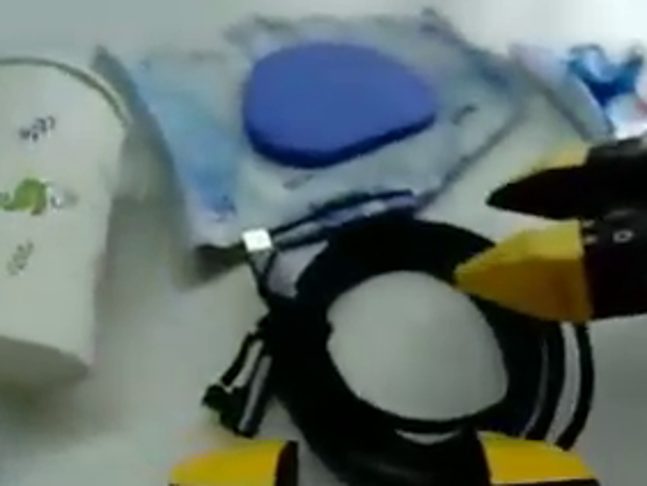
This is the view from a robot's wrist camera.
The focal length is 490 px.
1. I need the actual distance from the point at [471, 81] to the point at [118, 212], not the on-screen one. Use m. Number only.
0.198
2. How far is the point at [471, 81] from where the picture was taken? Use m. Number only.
0.257
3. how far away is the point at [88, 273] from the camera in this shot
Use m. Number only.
0.119
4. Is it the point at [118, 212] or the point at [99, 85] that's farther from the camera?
point at [118, 212]
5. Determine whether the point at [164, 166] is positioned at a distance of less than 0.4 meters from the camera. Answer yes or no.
yes
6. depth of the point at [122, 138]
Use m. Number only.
0.149
